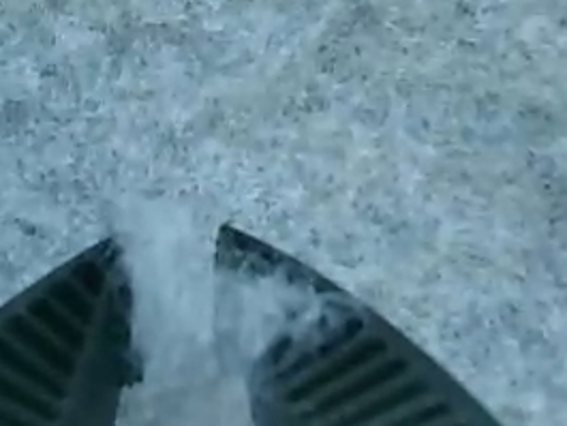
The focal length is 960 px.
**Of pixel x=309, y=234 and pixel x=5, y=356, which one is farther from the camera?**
Pixel x=309, y=234

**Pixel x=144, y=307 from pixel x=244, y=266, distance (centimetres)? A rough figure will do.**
2 centimeters

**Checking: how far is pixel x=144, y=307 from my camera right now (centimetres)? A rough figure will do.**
13 centimeters

